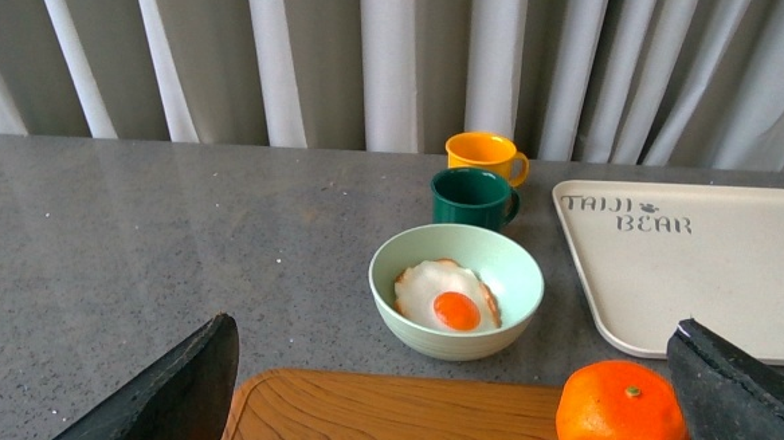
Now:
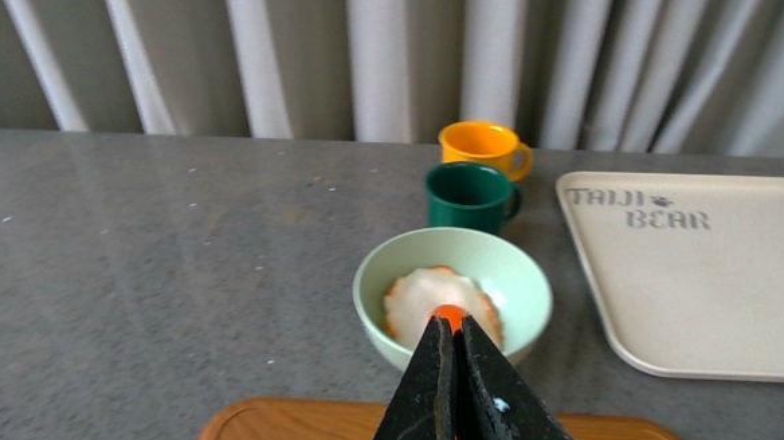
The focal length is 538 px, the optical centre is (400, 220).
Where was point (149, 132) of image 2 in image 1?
[175, 140]
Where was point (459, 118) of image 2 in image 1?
[464, 130]
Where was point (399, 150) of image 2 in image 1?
[407, 160]
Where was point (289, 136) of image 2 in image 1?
[305, 145]
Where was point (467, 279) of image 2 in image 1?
[469, 271]
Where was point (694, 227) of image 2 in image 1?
[678, 231]
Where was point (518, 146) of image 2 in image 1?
[517, 155]
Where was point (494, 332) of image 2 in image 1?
[493, 317]
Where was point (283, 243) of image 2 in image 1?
[301, 239]
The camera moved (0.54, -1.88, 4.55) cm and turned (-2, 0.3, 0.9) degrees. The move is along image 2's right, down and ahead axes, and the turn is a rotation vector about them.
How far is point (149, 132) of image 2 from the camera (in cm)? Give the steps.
Same point in image 1: (175, 140)
Lens distortion: small
Corrected for the turn = (175, 140) rotated by (2, -0.3, -0.9) degrees = (169, 124)
Disparity in x = 169 - 149 = 20 px
Pixels from centre = 169 - 400 = -231 px
Depth = (focal length · move right - pixels from centre · move ahead) / disparity = (538 · 0.54 - (-231) · 4.55) / 20 = (290.52 - (-1051.05)) / 20 = 1341.57 / 20 = 67.1 cm
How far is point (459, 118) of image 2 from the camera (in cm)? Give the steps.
Same point in image 1: (464, 130)
Lens distortion: small
Corrected for the turn = (464, 130) rotated by (2, -0.3, -0.9) degrees = (460, 110)
Disparity in y = 110 - 118 = -8 px, too small to triangulate
Estimated depth ≈ 66.6 cm
